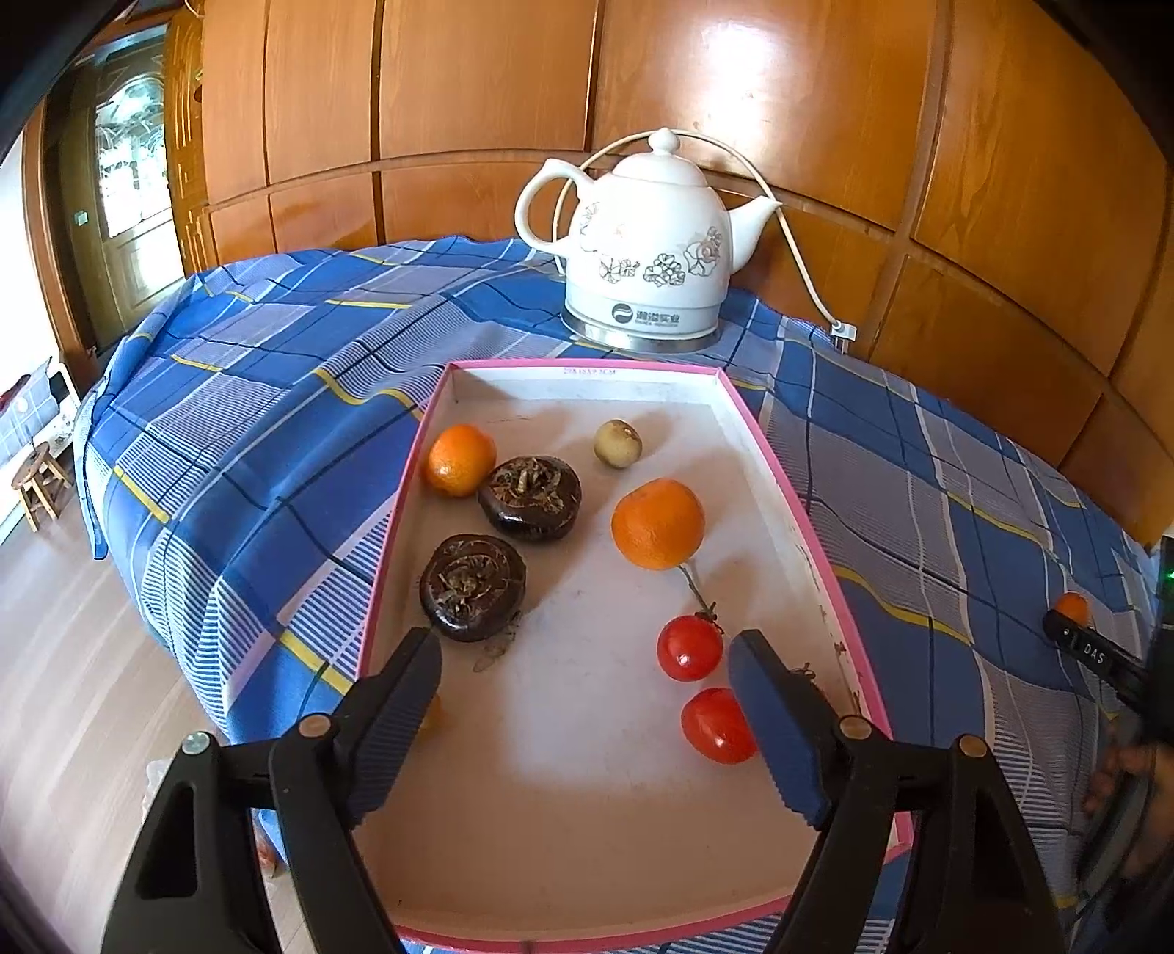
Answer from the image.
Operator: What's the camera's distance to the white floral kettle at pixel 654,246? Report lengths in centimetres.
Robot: around 30.0 cm
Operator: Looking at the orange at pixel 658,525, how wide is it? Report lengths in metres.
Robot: around 0.039 m
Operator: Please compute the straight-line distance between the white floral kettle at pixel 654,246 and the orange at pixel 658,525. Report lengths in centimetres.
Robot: around 24.1 cm
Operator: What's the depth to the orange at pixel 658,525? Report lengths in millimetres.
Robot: around 183 mm
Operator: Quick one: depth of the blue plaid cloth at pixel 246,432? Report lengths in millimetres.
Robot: around 236 mm
